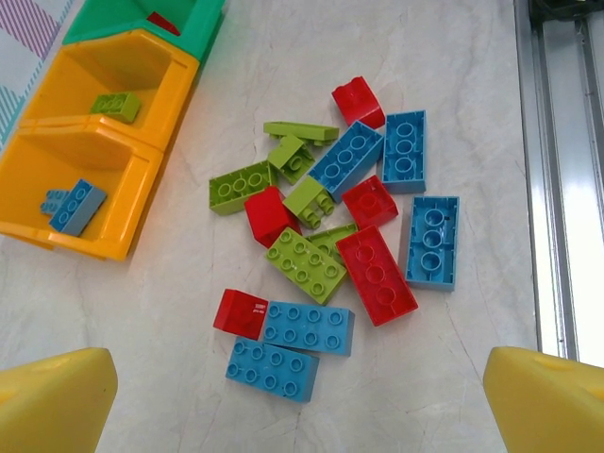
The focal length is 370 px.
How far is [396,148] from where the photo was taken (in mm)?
291

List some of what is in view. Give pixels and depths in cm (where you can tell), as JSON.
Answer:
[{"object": "blue brick", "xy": [77, 207], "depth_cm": 40.8}, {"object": "lime brick", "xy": [116, 106], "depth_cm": 45.9}, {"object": "loose legos", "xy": [339, 237]}]

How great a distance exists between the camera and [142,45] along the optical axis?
407mm

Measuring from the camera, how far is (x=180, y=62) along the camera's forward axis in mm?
409

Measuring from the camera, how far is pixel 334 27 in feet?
1.311

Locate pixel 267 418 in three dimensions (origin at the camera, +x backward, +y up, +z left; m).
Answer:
(-0.272, -0.141, 0.021)

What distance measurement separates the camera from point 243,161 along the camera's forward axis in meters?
0.376

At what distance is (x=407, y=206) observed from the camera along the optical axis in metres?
0.293

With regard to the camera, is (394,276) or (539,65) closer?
(394,276)

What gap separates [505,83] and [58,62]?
0.489 metres

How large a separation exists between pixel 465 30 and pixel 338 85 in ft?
0.406

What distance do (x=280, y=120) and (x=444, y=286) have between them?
22.9 centimetres

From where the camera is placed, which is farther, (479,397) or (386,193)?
(386,193)

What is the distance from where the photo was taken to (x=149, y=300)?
13.96 inches

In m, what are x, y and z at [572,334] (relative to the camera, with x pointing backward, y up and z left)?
(-0.224, -0.065, -0.168)

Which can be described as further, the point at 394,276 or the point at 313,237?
the point at 313,237

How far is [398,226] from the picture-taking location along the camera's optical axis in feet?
0.949

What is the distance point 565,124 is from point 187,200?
0.337 metres
